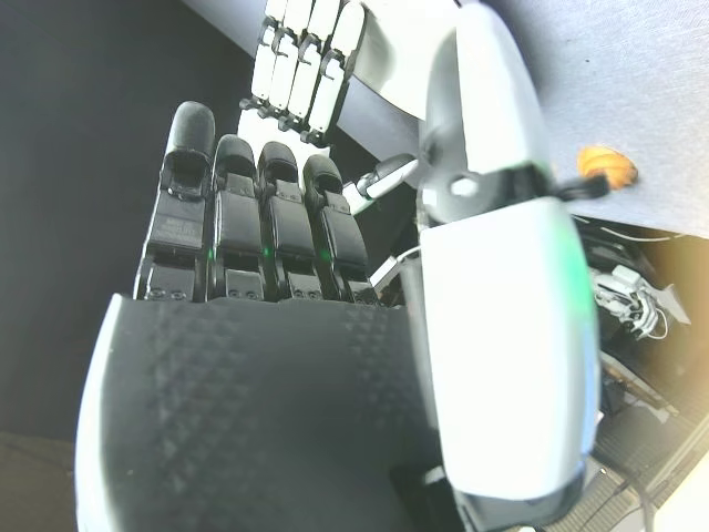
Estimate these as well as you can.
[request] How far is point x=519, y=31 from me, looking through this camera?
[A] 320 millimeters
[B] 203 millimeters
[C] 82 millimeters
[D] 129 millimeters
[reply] B
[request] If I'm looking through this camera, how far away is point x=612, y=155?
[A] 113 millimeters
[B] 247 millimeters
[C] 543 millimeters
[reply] B
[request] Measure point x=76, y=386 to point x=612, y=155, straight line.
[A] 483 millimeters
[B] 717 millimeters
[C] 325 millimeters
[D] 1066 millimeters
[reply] D
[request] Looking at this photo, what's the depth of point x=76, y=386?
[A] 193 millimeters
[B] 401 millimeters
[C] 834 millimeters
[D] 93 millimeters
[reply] C
